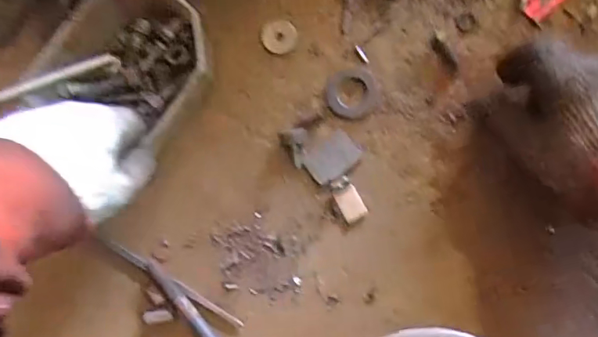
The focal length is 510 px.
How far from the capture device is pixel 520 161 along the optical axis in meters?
0.367

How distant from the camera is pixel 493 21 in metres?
0.427

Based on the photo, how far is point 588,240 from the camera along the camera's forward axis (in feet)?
1.330

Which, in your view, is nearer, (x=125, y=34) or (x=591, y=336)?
(x=591, y=336)

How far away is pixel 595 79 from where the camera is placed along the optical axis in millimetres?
318

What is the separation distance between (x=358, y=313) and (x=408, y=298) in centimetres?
4.4

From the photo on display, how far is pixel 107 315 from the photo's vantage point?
1.490ft

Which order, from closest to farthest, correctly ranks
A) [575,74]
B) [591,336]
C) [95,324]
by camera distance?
[575,74], [591,336], [95,324]

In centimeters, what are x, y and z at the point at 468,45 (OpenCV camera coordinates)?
(14.3, -10.4, 43.0)

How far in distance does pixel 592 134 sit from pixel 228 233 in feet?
0.957

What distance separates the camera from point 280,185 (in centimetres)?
45.2

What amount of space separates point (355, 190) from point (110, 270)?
9.06 inches

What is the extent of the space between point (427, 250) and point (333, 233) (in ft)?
0.266

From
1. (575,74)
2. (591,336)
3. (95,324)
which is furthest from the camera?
(95,324)

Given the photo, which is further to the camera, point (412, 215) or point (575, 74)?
point (412, 215)

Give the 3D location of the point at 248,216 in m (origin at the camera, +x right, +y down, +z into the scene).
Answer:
(-0.045, 0.043, 0.454)

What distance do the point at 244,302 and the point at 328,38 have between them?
245 millimetres

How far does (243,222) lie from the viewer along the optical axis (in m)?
0.453

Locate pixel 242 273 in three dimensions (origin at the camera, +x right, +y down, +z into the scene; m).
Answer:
(-0.050, 0.092, 0.449)

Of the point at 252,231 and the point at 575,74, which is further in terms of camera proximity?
the point at 252,231

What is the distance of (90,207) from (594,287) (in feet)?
1.256

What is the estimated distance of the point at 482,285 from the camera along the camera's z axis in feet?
1.384

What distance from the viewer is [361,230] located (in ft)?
1.439
